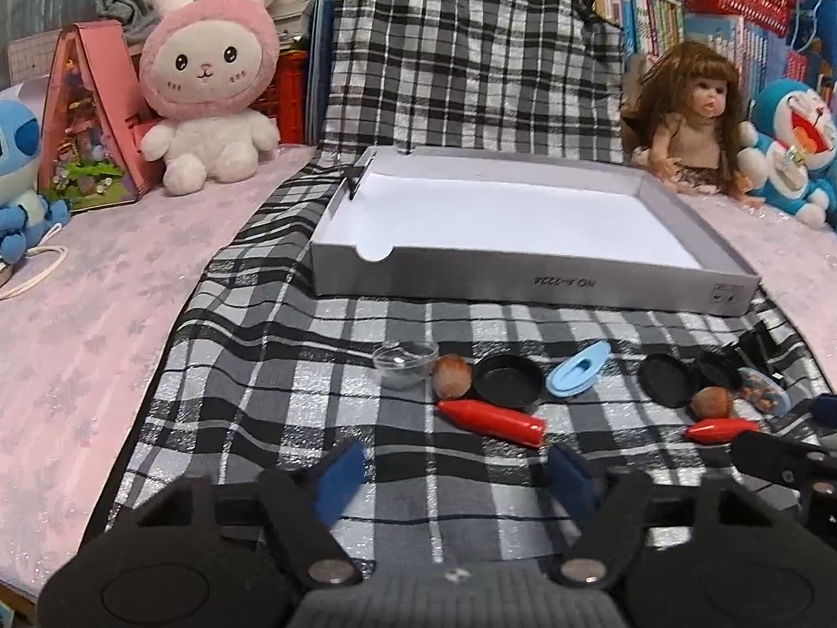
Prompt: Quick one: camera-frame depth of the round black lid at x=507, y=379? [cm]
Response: About 19.9cm.

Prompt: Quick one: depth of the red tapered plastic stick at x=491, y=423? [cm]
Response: About 17.6cm.

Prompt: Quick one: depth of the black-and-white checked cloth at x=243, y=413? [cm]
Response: About 17.1cm.

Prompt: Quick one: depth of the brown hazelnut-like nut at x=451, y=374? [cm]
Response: About 18.8cm.

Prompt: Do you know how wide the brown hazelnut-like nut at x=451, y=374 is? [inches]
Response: About 0.7in.

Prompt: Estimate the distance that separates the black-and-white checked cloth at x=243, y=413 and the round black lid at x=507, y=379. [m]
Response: About 0.121m.

